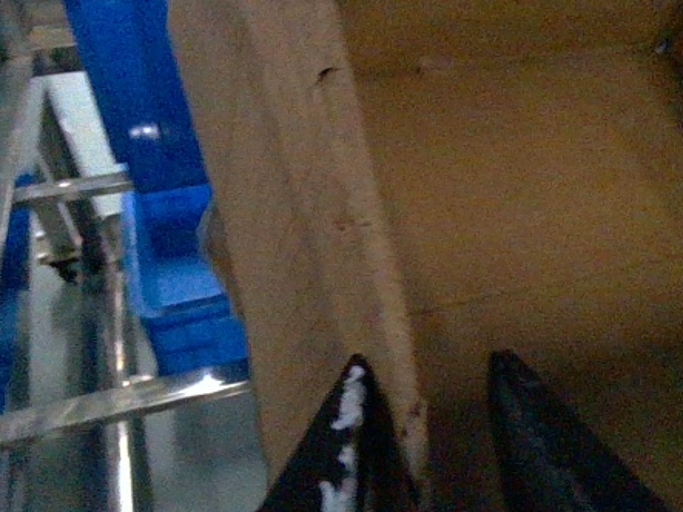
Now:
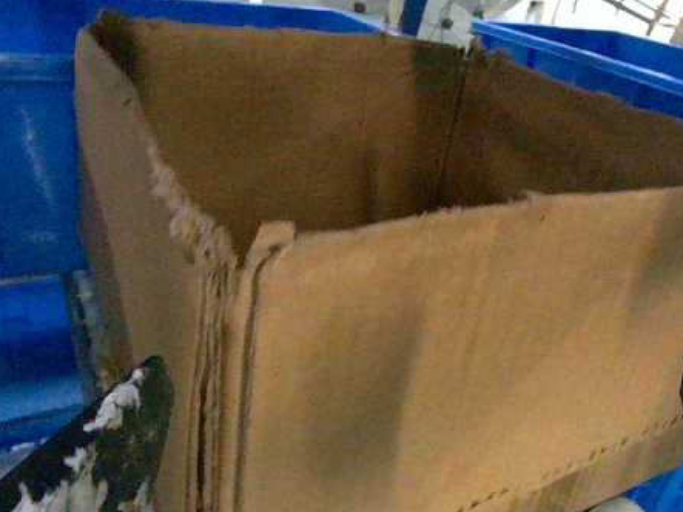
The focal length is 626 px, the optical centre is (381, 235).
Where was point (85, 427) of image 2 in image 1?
on the gripper
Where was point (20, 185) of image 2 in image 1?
[182, 96]
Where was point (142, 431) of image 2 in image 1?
on the gripper
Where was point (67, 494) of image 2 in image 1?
on the gripper
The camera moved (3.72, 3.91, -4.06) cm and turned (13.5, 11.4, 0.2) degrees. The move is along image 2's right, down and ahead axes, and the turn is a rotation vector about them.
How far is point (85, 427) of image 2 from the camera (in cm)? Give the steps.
Same point in image 1: it moves with the camera, so can't triangulate
Depth ≈ 8.0 cm
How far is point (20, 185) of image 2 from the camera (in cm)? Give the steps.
Same point in image 1: (182, 96)
Lens distortion: small
With the camera's turn undone = (182, 96) rotated by (-13.5, -11.4, -0.2) degrees = (40, 242)
Shift in y = 242 - 185 = 57 px
Pixels from centre = 242 - 235 = 7 px
Depth = (focal length · move down - pixels from centre · move ahead) / shift = (626 · 3.91 - 7 · (-4.06)) / 57 = (2447.66 - (-28.42)) / 57 = 2476.08 / 57 = 43.4 cm
